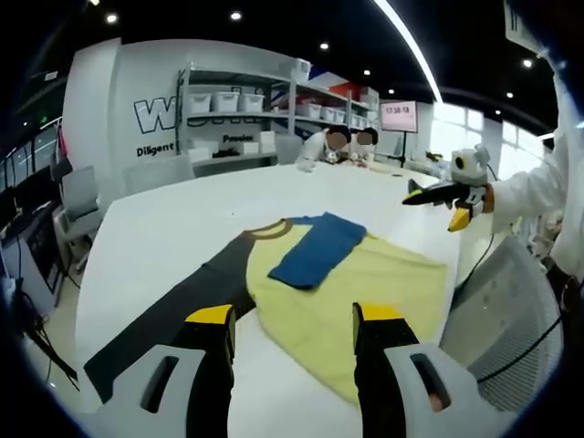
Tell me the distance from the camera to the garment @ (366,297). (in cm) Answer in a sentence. The distance from the camera to the garment @ (366,297) comes out to 28.5 cm.
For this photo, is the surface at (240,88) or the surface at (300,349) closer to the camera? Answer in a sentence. The nearer to the camera, of the surface at (240,88) and the surface at (300,349), is the surface at (300,349).
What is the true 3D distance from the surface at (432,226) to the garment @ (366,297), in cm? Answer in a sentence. Measured in 3D, the distance from the surface at (432,226) to the garment @ (366,297) is 43.5 cm.
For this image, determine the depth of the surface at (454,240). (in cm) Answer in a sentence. Looking through the camera, the surface at (454,240) is about 45.0 cm away.
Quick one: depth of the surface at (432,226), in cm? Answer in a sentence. Seen from the camera, the surface at (432,226) lies at a depth of 53.2 cm.
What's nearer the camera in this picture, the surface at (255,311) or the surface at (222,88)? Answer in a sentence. Measured from the camera, the closer of the surface at (255,311) and the surface at (222,88) is the surface at (255,311).
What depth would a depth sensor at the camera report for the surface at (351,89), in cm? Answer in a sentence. The camera sees the surface at (351,89) at a depth of 405.9 cm.
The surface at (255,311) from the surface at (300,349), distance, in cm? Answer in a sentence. The distance separating the surface at (255,311) and the surface at (300,349) is roughly 8.8 cm.
